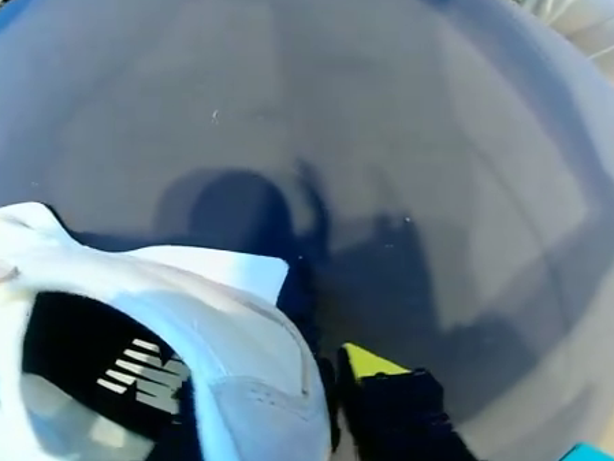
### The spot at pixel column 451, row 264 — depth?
around 163 millimeters

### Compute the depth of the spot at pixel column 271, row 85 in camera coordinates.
around 149 millimeters

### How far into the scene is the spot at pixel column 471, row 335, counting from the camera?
around 164 millimeters

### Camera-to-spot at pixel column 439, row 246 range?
around 162 millimeters

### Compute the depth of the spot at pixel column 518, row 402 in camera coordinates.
around 174 millimeters

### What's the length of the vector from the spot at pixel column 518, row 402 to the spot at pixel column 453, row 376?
around 108 millimeters

